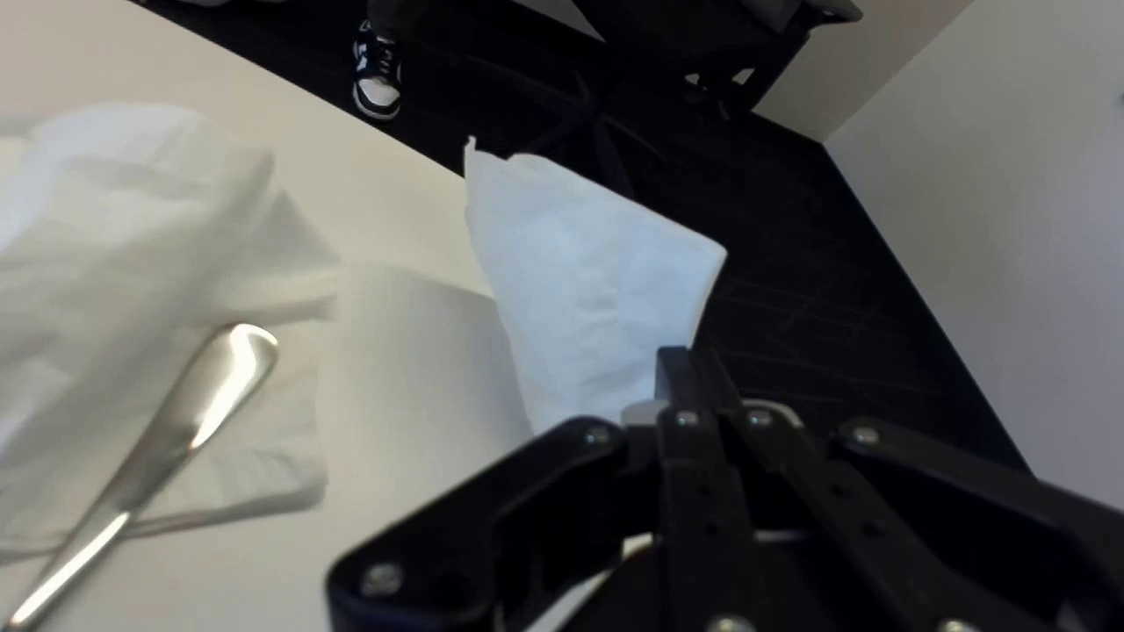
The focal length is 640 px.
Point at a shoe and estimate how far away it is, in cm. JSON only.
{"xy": [376, 90], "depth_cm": 146.7}
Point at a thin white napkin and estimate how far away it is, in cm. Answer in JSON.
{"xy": [162, 247], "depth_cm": 14.6}
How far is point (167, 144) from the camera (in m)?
0.151
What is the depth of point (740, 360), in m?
1.841
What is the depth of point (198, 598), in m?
0.150
